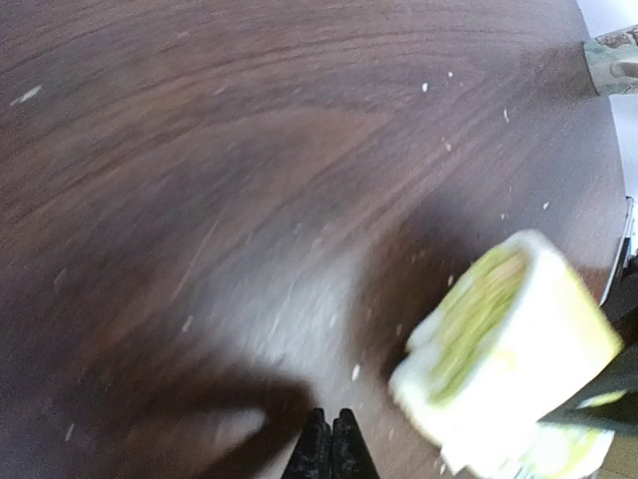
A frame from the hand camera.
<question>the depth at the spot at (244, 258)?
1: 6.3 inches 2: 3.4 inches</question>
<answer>2</answer>
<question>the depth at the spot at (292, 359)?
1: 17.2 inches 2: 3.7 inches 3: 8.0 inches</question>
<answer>2</answer>
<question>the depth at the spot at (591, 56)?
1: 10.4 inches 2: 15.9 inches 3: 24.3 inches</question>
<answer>1</answer>
